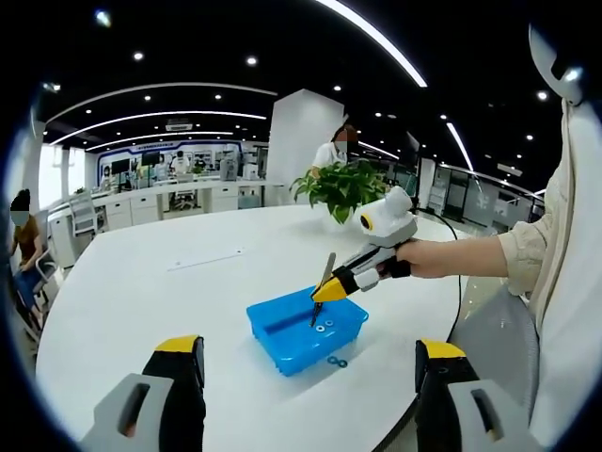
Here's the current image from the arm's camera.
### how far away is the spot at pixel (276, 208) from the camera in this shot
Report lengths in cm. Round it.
121 centimetres.

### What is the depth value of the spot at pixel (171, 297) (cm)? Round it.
34 centimetres.

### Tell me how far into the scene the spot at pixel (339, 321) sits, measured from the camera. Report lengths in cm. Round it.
35 centimetres.

